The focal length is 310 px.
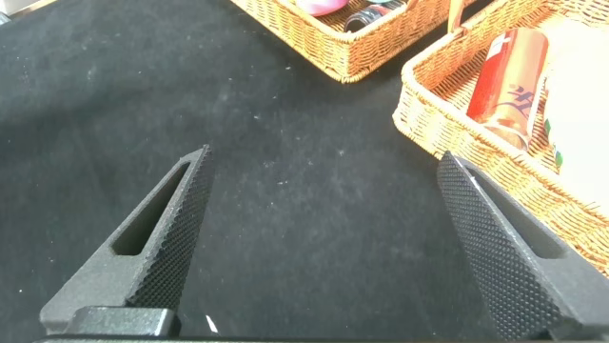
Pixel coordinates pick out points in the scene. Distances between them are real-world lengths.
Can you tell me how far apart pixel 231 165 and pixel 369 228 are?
0.168 m

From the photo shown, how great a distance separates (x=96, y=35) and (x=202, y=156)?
553 millimetres

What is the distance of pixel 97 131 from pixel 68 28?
0.281 metres

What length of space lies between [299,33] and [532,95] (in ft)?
0.893

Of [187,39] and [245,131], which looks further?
[187,39]

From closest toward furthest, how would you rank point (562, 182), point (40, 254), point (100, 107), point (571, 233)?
point (562, 182), point (571, 233), point (40, 254), point (100, 107)

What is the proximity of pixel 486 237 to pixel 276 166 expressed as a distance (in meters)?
0.265

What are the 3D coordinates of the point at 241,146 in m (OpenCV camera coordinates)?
(-0.072, -0.033, 0.363)

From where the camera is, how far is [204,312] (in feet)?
0.898

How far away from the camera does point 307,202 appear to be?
1.032 ft

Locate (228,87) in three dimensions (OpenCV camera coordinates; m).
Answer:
(-0.099, -0.118, 0.416)

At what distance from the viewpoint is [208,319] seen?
0.270 m

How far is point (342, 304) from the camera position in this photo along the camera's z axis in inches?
10.31

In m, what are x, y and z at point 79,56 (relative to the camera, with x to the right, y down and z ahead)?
(-0.357, -0.188, 0.489)

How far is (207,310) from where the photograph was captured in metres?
0.275

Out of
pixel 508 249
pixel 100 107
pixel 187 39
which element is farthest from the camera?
pixel 187 39

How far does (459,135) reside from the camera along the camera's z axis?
0.913ft

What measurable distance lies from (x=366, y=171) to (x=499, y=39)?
0.198 m

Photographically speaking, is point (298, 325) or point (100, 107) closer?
point (298, 325)

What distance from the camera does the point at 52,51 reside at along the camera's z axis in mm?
506

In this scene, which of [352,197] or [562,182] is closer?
[562,182]

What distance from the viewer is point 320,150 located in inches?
13.61

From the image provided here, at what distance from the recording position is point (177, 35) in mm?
490
